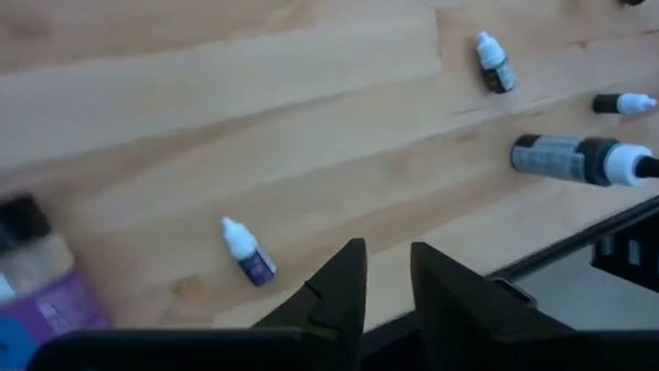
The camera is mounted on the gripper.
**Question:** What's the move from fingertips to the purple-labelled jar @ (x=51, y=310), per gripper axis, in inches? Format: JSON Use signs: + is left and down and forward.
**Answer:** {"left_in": 6.1, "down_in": 2.2, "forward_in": 1.6}

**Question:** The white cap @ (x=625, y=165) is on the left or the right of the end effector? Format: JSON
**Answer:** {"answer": "right"}

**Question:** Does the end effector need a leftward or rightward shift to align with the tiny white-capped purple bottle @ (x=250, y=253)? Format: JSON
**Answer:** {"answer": "left"}

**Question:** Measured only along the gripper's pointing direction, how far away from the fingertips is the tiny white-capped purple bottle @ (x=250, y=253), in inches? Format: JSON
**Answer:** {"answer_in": 4.0}

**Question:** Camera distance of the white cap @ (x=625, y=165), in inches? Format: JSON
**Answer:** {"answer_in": 9.1}

